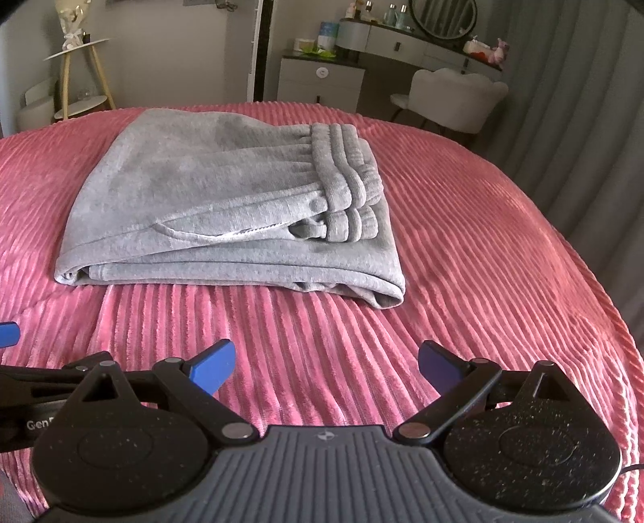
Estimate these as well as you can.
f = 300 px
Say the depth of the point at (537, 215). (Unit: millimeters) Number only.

465

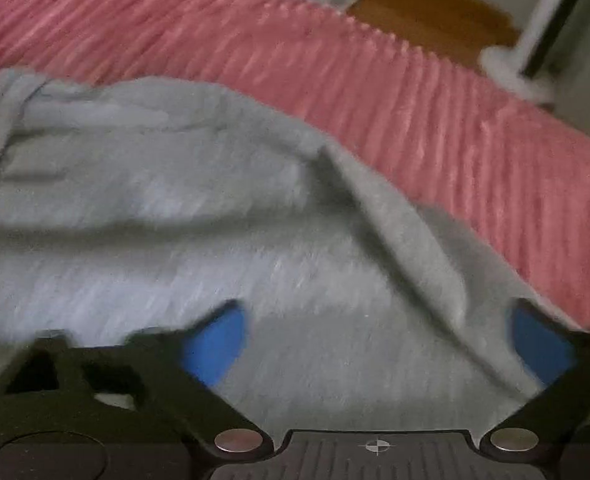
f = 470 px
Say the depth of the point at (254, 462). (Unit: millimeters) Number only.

63

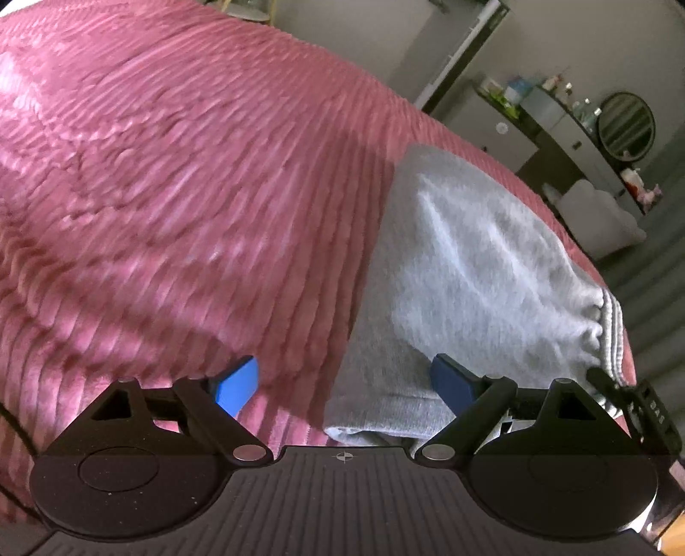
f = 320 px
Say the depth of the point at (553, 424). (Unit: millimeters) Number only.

60

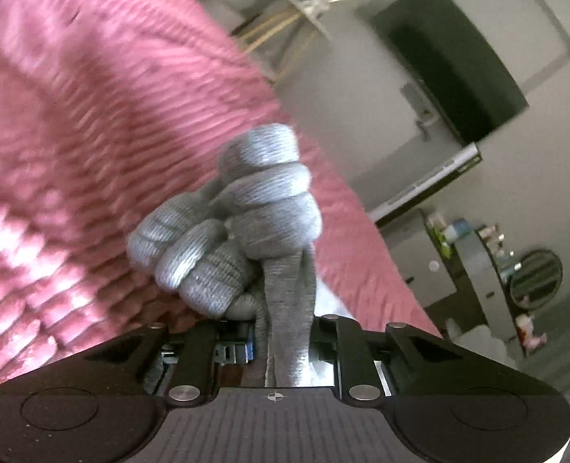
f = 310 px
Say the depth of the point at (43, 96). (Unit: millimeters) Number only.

165

